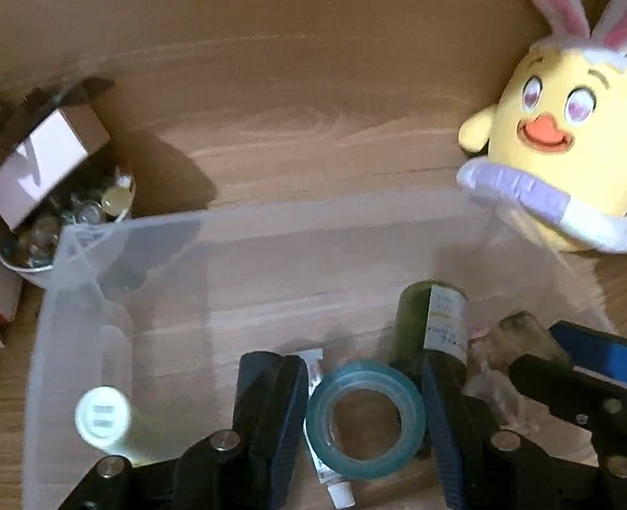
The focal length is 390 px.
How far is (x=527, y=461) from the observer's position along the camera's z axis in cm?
6.2

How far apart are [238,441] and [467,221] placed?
0.680ft

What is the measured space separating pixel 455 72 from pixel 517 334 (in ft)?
0.82

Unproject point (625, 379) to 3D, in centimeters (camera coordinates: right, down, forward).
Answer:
(12.7, 5.2, 11.8)

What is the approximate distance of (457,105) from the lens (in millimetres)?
324

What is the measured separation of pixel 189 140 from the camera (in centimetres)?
27.9

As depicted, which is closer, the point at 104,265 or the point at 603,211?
the point at 104,265

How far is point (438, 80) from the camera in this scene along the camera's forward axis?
0.30 metres

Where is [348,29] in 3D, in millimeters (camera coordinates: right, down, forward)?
(21, -165, 253)

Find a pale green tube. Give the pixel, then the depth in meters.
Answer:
[112,419], 0.079 meters

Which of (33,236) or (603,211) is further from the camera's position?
(603,211)

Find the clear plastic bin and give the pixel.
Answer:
[264, 232]

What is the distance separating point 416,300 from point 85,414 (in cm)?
15.9

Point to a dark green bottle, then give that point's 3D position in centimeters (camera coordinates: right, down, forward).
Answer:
(428, 317), at (5.7, 3.1, 18.5)

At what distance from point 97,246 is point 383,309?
0.17 meters

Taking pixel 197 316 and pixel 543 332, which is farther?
pixel 197 316

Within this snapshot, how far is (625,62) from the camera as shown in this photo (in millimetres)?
195

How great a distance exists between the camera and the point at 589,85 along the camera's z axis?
20.4cm

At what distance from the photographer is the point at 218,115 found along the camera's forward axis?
0.897ft

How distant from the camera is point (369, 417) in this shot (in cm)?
19.4
